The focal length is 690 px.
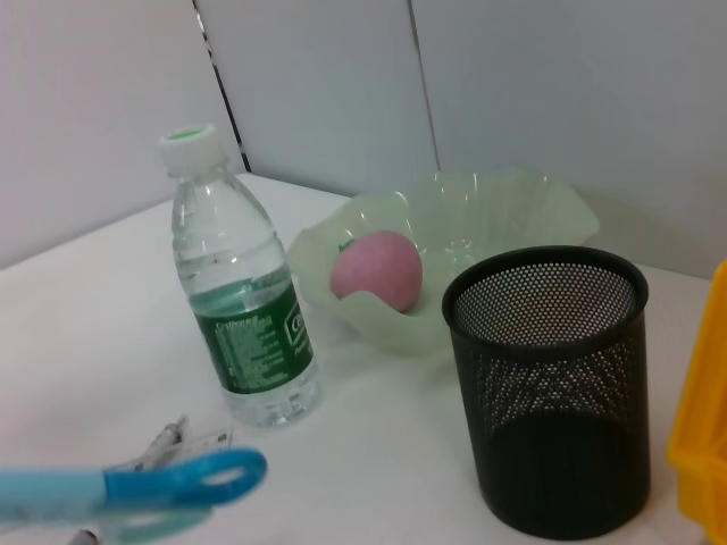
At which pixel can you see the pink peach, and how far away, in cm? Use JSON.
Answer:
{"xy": [377, 269], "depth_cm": 46.5}

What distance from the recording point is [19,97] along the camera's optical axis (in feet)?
2.46

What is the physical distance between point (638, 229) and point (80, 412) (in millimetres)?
404

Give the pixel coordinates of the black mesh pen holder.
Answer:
[551, 386]

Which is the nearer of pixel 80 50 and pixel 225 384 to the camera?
pixel 225 384

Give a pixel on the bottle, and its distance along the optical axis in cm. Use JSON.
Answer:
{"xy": [241, 308], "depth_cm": 37.5}

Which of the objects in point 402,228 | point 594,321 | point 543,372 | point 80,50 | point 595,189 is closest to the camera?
point 543,372

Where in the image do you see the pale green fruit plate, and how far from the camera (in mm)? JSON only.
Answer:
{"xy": [499, 210], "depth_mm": 540}

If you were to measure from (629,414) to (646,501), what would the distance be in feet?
0.18

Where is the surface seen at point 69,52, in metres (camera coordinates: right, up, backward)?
(-0.333, 0.245, -0.767)

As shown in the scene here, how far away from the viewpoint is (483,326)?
326 mm

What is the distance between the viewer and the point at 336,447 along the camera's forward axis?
1.261 feet

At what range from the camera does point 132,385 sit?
19.36 inches

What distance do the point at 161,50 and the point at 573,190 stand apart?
561 mm

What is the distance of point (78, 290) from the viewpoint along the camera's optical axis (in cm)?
67.2

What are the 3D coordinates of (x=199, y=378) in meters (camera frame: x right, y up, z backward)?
(-0.120, -0.073, -0.480)

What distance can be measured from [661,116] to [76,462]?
0.42 meters

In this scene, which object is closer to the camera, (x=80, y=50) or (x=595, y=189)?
(x=595, y=189)

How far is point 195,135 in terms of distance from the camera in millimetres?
349

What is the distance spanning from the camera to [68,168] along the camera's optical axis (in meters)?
0.80

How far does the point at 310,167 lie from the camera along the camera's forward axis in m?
0.80
